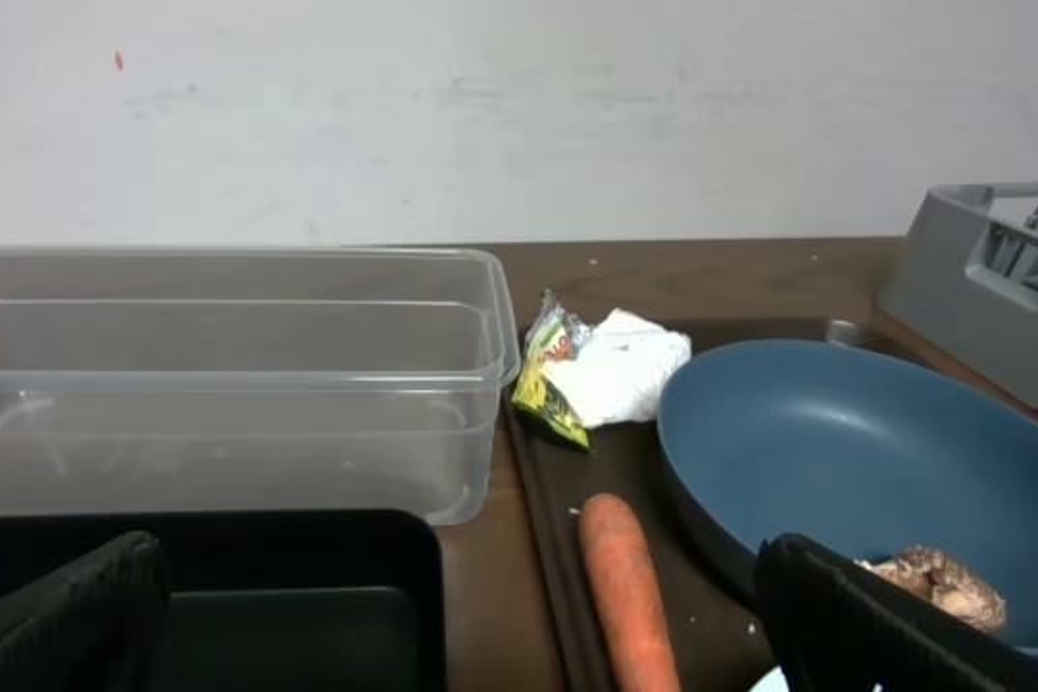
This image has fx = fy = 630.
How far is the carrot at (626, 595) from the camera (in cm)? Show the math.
Real span ≈ 2.5 cm
Opposite edges: (597, 603), (657, 588)
Span in pixels = √((657 − 597)² + (603 − 588)²) = 62 px
Distance from the camera = focal length × real span ÷ span in pixels = 630 × 2.5 ÷ 62 = 25.4 cm
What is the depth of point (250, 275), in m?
0.364
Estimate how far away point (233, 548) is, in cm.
26.5
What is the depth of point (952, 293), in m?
0.468
